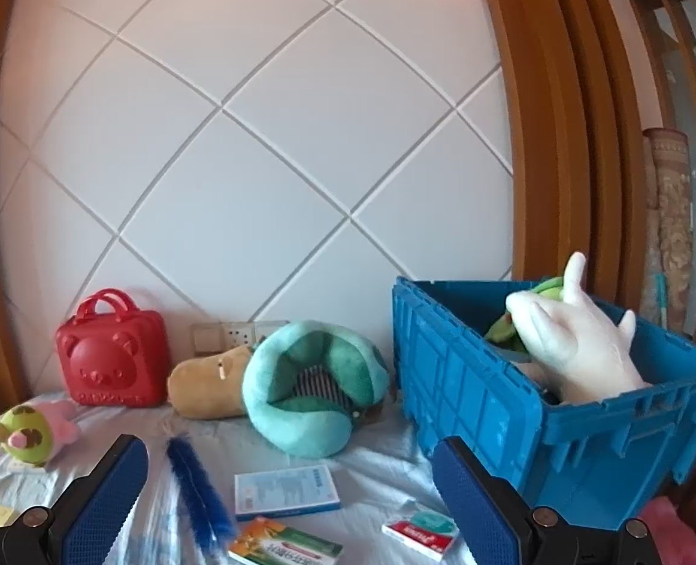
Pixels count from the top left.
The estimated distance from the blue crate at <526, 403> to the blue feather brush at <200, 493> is 52.0cm.
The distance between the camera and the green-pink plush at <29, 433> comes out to 45.6cm.
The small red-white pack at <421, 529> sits 45.0cm from the camera.
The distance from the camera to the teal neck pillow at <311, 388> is 69.9cm.
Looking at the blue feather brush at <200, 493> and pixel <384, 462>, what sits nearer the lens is the blue feather brush at <200, 493>.
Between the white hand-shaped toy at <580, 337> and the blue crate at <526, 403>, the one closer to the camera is the blue crate.
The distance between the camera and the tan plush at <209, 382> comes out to 73.6cm.
